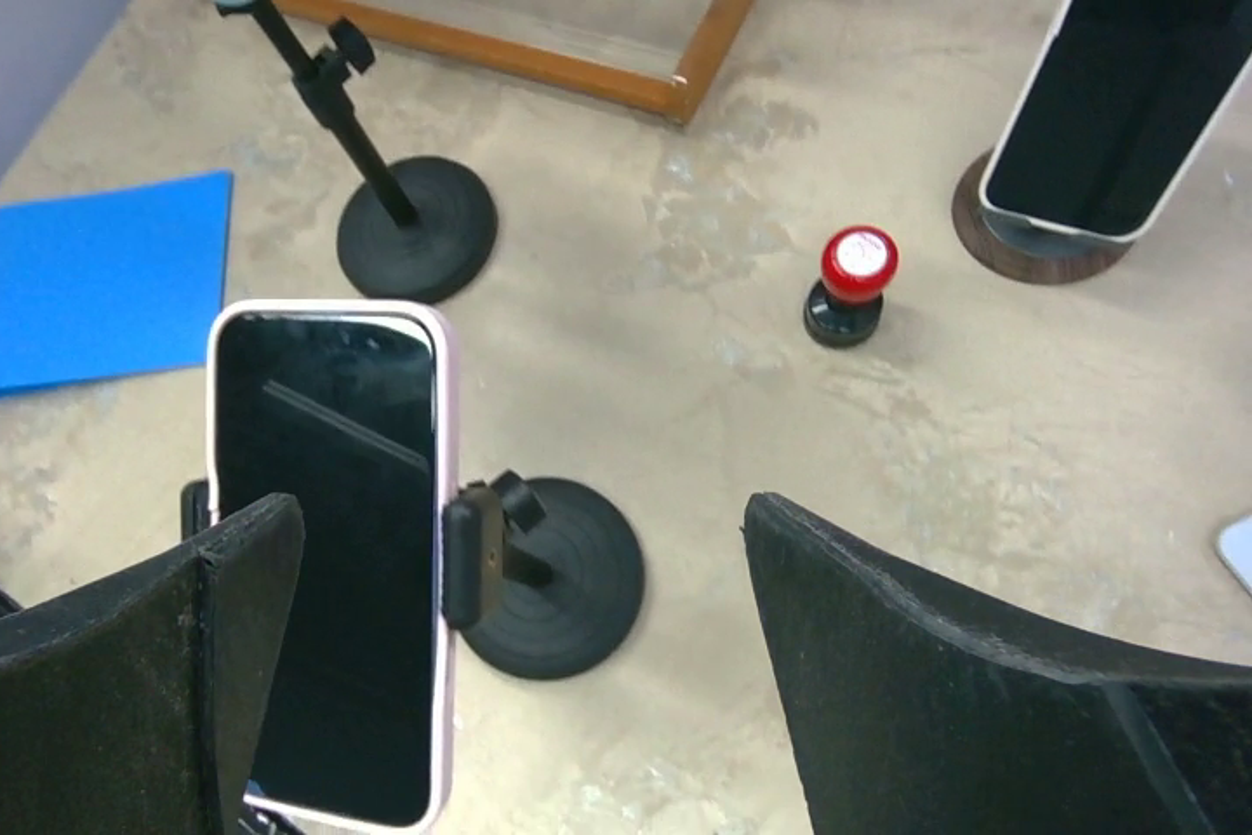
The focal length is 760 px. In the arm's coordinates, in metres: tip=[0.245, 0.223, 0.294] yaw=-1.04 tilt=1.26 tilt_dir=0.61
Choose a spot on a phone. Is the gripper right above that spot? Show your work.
Phone: pixel (1143, 60)
Spot straight below the gripper: (657, 632)
Offset right in the image ≈ 0.229 m
Offset up in the image ≈ 0.219 m
Image right, in the arm's axes = (cos(yaw), sin(yaw)) = (cos(-1.04), sin(-1.04)) = (0.506, -0.862)
Image up, in the arm's axes = (-sin(yaw), cos(yaw)) = (0.862, 0.506)
Move = offset right · image right + offset up · image up = 0.229 · (0.506, -0.862) + 0.219 · (0.862, 0.506) = (0.305, -0.087) m
New position = tip + move = (0.245, 0.223) + (0.305, -0.087) = (0.550, 0.136) m
Distance to move = √(0.305² + (-0.087)²) = 0.317 m
Lined up (within 0.02 m)? 0.317 ≥ 0.02, so no
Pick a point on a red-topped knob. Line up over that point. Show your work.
Red-topped knob: pixel (861, 256)
Spot straight below the gripper: (657, 632)
Offset right in the image ≈ 0.116 m
Offset up in the image ≈ 0.166 m
Image right, in the arm's axes = (cos(yaw), sin(yaw)) = (cos(-1.04), sin(-1.04)) = (0.506, -0.862)
Image up, in the arm's axes = (-sin(yaw), cos(yaw)) = (0.862, 0.506)
Move = offset right · image right + offset up · image up = 0.116 · (0.506, -0.862) + 0.166 · (0.862, 0.506) = (0.202, -0.016) m
New position = tip + move = (0.245, 0.223) + (0.202, -0.016) = (0.447, 0.207) m
Distance to move = √(0.202² + (-0.016)²) = 0.203 m
Lined up before the move (within 0.02 m)? 0.203 ≥ 0.02, so no
